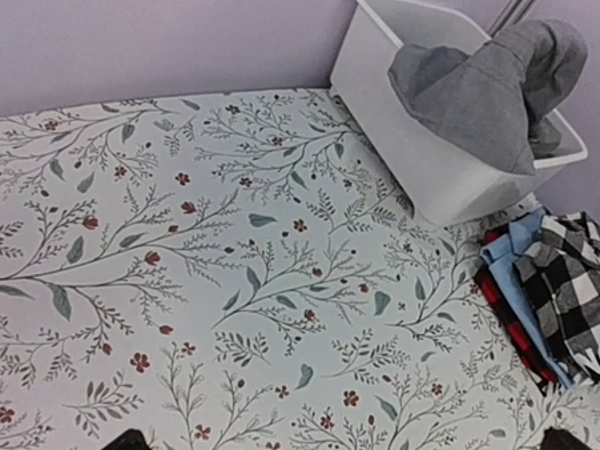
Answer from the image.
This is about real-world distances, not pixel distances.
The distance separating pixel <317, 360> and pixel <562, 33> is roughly 44.3 centimetres.
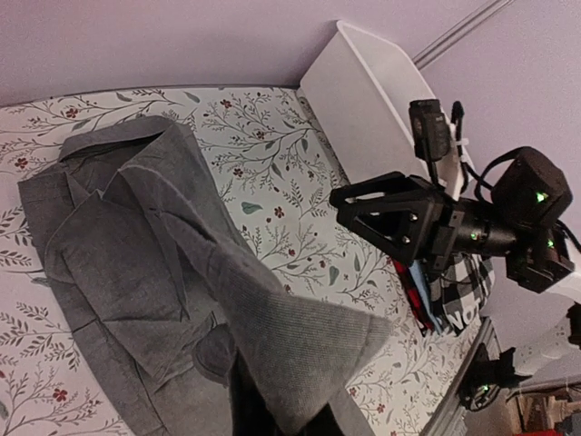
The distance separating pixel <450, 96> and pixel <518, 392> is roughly 91.7 centimetres.
